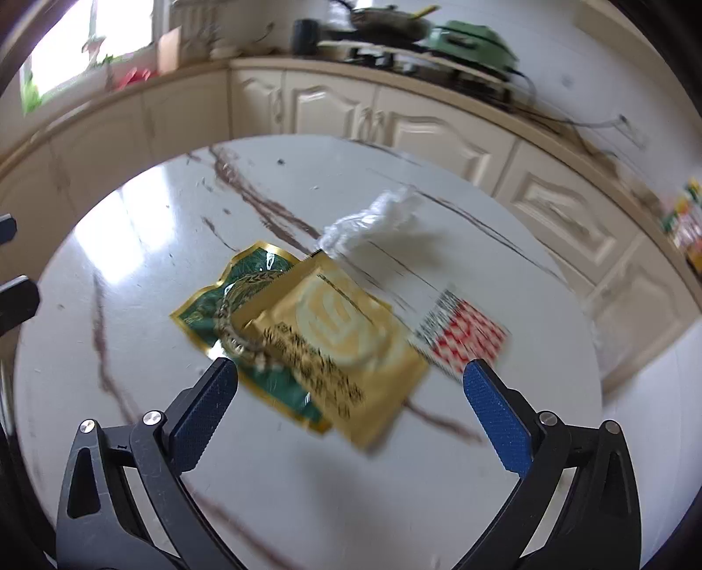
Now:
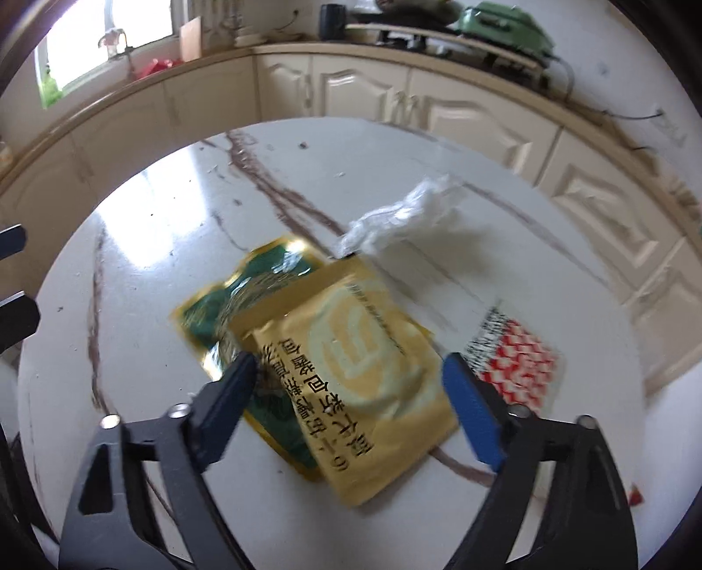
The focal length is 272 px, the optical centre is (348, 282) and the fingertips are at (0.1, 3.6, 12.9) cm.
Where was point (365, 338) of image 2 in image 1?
[340, 313]
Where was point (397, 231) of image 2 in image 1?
[365, 234]
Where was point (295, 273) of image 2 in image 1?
[277, 270]
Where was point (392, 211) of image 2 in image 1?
[359, 217]
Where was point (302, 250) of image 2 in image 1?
[280, 250]
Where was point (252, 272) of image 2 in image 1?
[240, 273]
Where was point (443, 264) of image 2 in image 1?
[402, 260]
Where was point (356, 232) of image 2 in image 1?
[331, 234]
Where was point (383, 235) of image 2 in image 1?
[353, 237]
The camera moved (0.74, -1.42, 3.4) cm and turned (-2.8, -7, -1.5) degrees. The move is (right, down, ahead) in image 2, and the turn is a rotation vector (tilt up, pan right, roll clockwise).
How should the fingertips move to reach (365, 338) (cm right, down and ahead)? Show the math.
In image 1: (340, 313)
Lens distortion: small
Without the rotation = (340, 313) rotated by (2.8, 7, 1.5) degrees = (373, 300)
Disparity in y = 300 - 338 = -38 px
Pixels from centre = 300 - 282 = 18 px
Depth = (focal length * move down - pixels from centre * move ahead) / disparity = (272 * (-1.42) - 18 * 3.4) / (-38) = (-386.24 - 61.2) / (-38) = -447.44 / (-38) = 11.8 cm
Right of the camera = (x - centre x) * depth / focal length = (365 - 348) * 11.8 / 272 = 0.7 cm
Down from the camera = (y - centre y) * depth / focal length = (338 - 282) * 11.8 / 272 = 2.4 cm
Offset = (right, down, depth) - fingertips = (0.7, 2.4, 11.8) - (0.1, 3.6, 12.9) = (0.6, -1.2, -1.1) cm
If I closed now, would that point be between the fingertips? maybe
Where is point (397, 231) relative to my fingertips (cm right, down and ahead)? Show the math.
In image 1: (365, 234)
Lens distortion: too large to triangulate
Estimated depth: about 15.8 cm
Right of the camera = (x - centre x) * depth / focal length = (397 - 348) * 15.8 / 272 = 2.8 cm
Down from the camera = (y - centre y) * depth / focal length = (231 - 282) * 15.8 / 272 = -3.0 cm
Offset = (right, down, depth) - fingertips = (2.8, -3.0, 15.8) - (0.1, 3.6, 12.9) = (2.7, -6.6, 2.9) cm
If I closed now, would that point be between the fingertips? no
